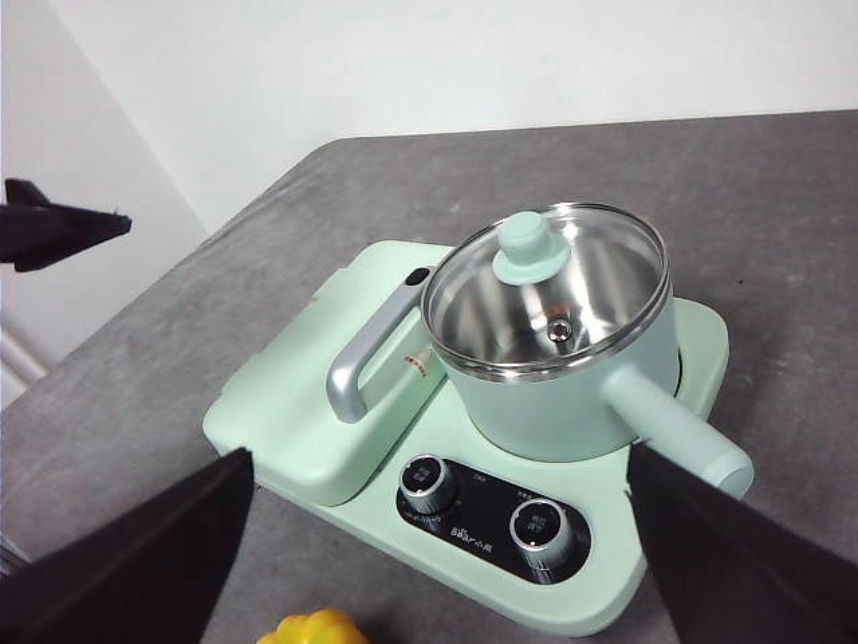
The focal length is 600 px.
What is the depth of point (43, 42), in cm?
126.5
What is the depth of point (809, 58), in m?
0.643
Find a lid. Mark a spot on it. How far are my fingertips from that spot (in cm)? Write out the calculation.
Where the fingertips would meet: at (444, 465), depth ≈ 12.3 cm
Lid: at (561, 282), depth ≈ 38.2 cm
Forward = object depth - fingertip depth = 38.2 - 12.3 = 25.9 cm
Right of the fingertips ≈ 7.6 cm
Down from the fingertips ≈ -5.4 cm
Total distance = √(forward² + right² + down²) = √(25.9² + 7.6² + (-5.4)²) = 27.5 cm
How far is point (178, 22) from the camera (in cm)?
113.0
